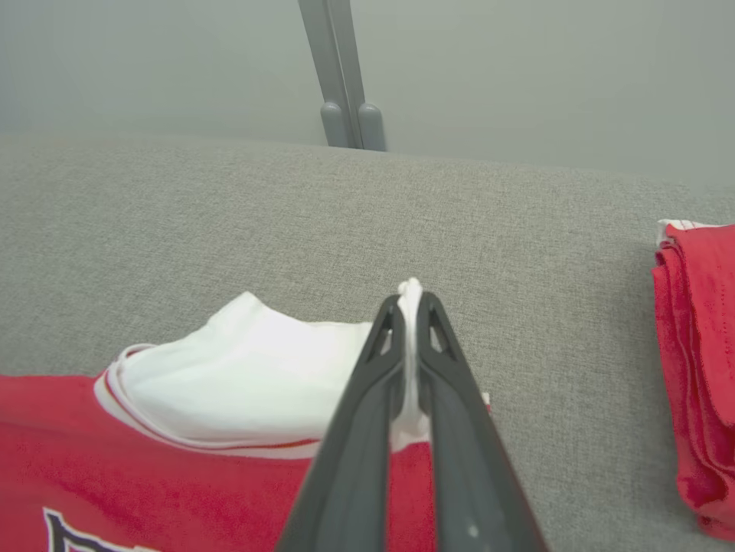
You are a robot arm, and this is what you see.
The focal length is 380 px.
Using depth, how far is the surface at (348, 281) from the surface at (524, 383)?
Approx. 11.7 cm
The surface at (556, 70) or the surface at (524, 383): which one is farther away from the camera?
The surface at (556, 70)
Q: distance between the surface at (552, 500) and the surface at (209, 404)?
Approx. 14.4 cm
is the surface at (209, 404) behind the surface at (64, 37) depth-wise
No
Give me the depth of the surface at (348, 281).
Approx. 23.9 cm
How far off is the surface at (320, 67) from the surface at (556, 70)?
Approx. 35.7 cm
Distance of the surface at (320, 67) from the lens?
Approx. 60.8 cm
